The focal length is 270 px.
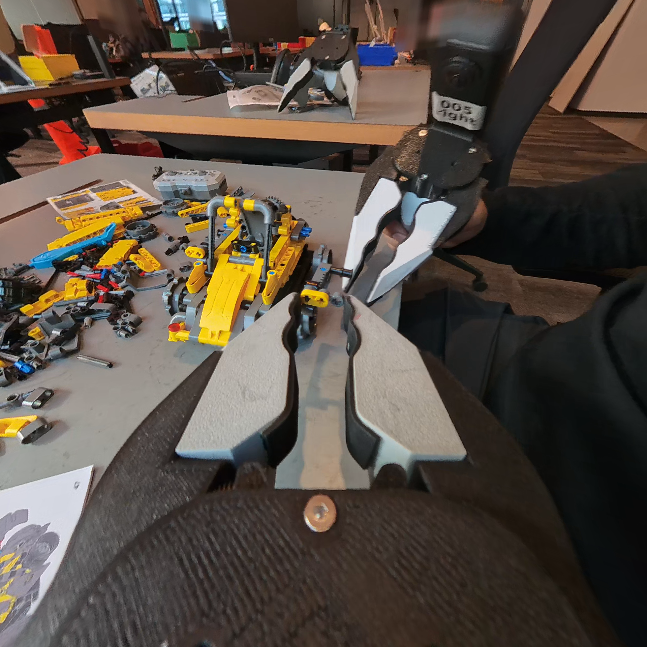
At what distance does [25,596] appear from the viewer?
126mm

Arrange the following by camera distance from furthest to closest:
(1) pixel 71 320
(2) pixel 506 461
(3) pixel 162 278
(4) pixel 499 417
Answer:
1. (3) pixel 162 278
2. (1) pixel 71 320
3. (4) pixel 499 417
4. (2) pixel 506 461

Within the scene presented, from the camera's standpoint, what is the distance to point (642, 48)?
3.365m

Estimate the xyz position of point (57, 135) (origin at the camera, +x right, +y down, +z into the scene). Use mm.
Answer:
(-2416, -1706, 2465)

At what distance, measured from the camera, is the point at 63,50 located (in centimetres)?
294.4

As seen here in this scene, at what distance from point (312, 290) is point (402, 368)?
7.4 centimetres

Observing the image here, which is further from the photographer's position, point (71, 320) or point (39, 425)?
point (71, 320)

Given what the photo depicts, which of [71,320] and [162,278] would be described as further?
[162,278]

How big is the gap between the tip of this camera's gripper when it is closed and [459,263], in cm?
132.8

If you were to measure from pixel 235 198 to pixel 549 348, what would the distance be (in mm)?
269

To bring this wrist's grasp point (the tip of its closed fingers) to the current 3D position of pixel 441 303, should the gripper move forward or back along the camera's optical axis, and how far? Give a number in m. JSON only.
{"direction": "forward", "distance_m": 0.226}

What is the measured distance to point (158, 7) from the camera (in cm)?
416.4

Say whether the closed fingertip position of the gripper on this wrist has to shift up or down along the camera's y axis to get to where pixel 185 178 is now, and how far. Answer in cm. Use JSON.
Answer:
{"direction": "up", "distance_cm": 21.2}

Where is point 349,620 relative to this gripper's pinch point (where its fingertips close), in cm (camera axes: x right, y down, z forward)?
(0.4, 5.7, -11.4)

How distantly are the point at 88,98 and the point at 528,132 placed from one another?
451.4 cm

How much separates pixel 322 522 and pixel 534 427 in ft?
0.629

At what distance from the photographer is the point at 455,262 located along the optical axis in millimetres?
1289

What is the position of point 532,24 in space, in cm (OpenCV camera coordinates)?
(353.7, -505.1, 458.4)

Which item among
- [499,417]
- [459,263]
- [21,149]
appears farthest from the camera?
[21,149]

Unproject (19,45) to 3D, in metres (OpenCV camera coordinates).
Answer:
(-3.404, -3.106, 3.035)

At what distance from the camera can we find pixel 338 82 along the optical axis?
544 millimetres

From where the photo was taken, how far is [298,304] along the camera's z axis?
0.423ft

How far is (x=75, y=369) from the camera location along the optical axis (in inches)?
8.54

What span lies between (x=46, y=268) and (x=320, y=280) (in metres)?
0.356

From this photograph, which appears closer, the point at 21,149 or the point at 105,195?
the point at 105,195

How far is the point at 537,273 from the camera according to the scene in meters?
0.364

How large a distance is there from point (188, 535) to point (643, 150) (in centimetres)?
497.9
